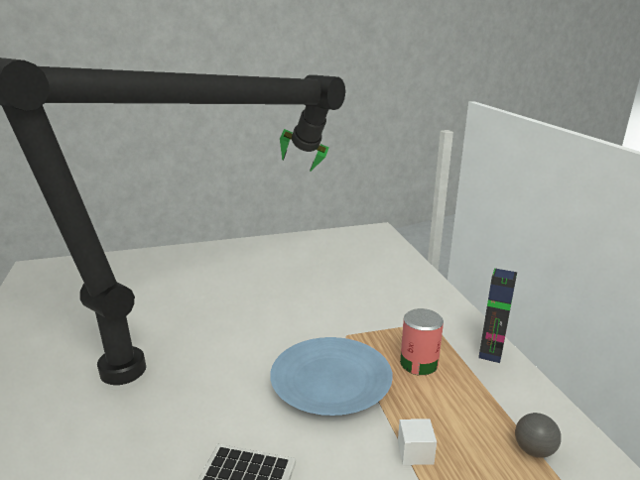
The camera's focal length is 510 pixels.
How far apart, point to point, are the plate at (330, 376) and the point at (41, 127)? (in millimetres) Just the number.
634
Would you say the box at (497, 314) is behind the ball at (538, 434), depth-wise, from the camera's view?
Yes
Distance, the ball at (538, 434) to the can at (421, 341)? (in millimetres) Just the number.
251
Check which of the can at (421, 341) and the point at (41, 127) is farther from the camera.
can at (421, 341)
